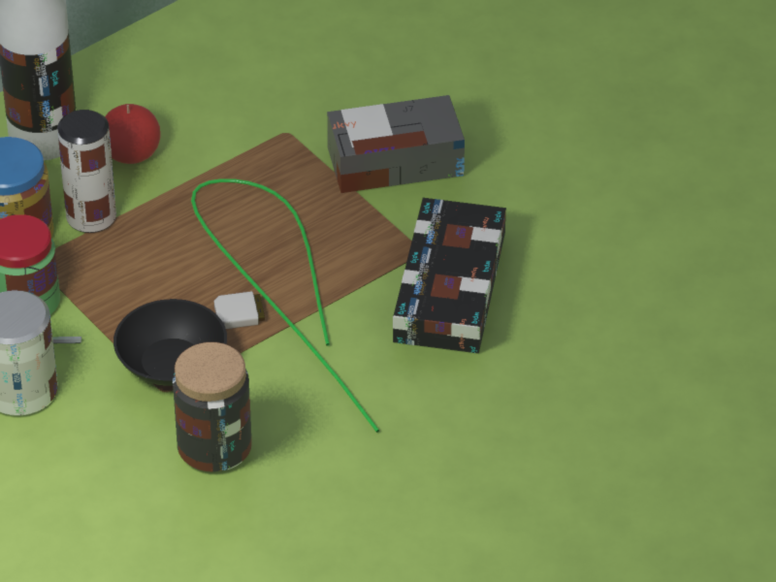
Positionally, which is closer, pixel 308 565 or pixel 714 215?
pixel 308 565

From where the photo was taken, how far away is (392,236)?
3.192 metres

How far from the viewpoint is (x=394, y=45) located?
134.42 inches

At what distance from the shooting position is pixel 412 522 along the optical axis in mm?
2913

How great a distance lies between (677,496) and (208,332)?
0.507m

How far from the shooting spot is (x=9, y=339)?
2.933 m

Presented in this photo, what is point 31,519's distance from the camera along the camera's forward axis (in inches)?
114.74

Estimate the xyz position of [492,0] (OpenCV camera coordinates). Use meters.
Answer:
(0.120, -0.334, 3.471)

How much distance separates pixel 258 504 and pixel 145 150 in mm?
495

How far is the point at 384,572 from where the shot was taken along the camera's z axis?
286.9 centimetres

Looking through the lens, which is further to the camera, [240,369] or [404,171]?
[404,171]

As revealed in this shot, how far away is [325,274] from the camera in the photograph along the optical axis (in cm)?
315.1

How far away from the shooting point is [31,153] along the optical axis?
3.126 m

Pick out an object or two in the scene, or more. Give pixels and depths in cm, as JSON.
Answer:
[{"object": "box", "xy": [449, 275], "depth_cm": 309.7}]

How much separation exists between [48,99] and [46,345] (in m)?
0.363

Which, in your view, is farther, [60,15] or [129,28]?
[129,28]

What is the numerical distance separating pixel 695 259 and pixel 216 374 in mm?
572

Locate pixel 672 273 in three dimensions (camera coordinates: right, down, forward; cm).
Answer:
(29.7, -1.9, 315.6)
